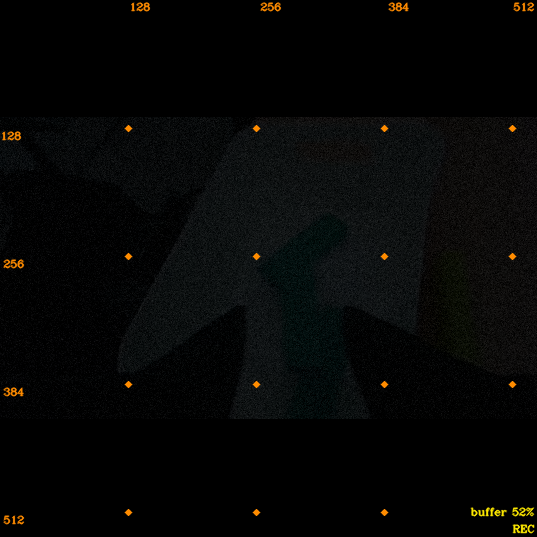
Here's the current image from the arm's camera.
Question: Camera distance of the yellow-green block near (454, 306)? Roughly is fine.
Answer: 0.17 m

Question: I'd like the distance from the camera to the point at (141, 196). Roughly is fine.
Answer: 1.65 m

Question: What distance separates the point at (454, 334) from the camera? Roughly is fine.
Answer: 0.16 m

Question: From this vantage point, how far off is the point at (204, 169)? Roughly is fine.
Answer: 1.62 m

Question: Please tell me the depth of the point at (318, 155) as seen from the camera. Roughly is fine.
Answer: 0.21 m

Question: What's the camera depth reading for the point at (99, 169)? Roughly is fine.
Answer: 1.90 m

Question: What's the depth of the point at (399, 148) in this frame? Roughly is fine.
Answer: 0.18 m

